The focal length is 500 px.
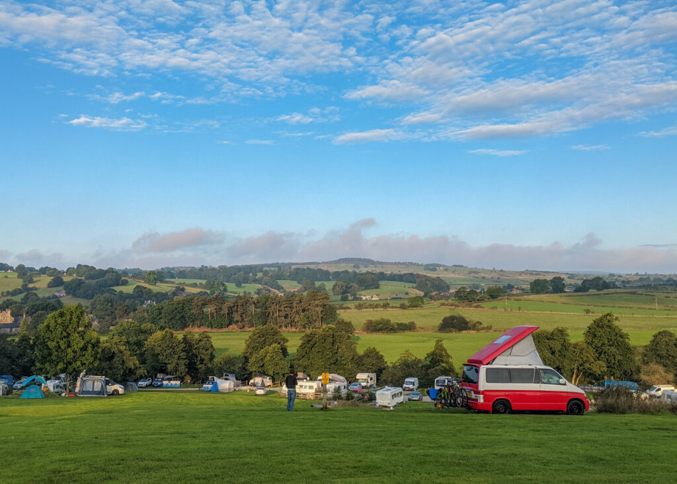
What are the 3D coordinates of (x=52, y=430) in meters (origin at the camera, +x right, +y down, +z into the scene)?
(-8.99, 5.91, 15.67)

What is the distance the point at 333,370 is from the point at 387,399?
115ft

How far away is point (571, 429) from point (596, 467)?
496cm

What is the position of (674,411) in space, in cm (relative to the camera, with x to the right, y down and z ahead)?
(1364, 688, 2022)

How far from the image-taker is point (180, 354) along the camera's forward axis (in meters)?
72.3

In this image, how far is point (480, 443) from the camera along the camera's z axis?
12.9 meters

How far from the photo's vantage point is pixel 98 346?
52.3m

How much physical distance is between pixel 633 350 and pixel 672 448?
5625 centimetres

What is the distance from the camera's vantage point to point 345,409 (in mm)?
23250

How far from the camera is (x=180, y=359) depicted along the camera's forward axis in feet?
238

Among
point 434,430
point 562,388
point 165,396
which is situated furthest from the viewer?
point 165,396

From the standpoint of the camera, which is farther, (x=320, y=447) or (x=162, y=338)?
(x=162, y=338)

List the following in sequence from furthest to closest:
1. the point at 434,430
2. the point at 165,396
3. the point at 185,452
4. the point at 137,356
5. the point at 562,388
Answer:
the point at 137,356
the point at 165,396
the point at 562,388
the point at 434,430
the point at 185,452

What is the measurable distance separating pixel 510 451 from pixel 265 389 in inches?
1966

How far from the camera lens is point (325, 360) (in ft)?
226

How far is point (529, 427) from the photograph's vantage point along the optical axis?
1560cm

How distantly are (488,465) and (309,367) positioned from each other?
60566 mm

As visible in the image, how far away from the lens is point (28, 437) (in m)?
14.1

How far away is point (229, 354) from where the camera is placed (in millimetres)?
75000

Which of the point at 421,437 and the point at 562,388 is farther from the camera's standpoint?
the point at 562,388

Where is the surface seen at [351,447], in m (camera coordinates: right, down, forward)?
(0.31, 5.02, 12.16)

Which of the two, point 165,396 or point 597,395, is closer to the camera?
point 597,395

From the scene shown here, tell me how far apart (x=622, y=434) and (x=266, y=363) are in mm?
57644
